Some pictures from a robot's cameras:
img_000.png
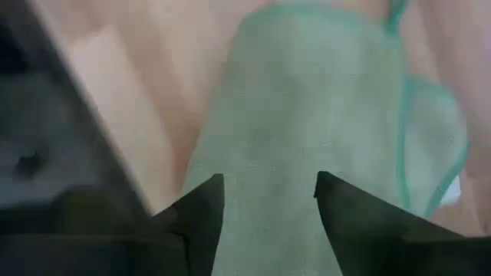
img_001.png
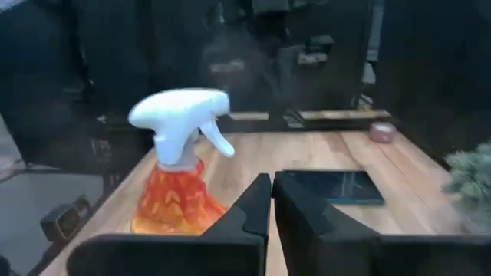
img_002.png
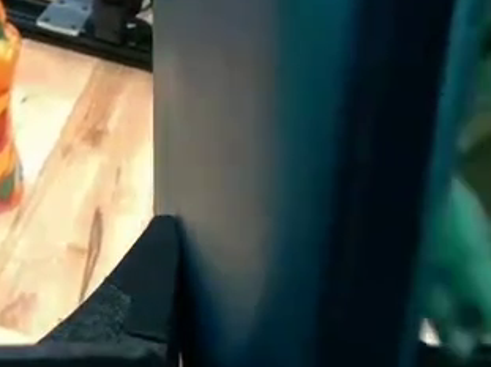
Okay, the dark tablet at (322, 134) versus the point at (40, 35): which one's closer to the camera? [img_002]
The dark tablet at (322, 134)

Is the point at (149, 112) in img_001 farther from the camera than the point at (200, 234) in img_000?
Yes

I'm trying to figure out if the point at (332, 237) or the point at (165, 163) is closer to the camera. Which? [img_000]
The point at (332, 237)

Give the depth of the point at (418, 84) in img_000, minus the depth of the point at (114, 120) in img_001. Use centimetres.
-63.8 centimeters

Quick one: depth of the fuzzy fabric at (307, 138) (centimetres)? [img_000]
17.0 centimeters

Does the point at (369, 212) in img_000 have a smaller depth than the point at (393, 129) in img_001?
Yes

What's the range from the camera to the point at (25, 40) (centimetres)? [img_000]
14.9 centimeters

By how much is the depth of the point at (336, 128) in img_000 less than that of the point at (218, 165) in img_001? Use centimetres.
43.7 centimeters

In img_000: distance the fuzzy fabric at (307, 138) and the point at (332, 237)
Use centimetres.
8.8 centimeters

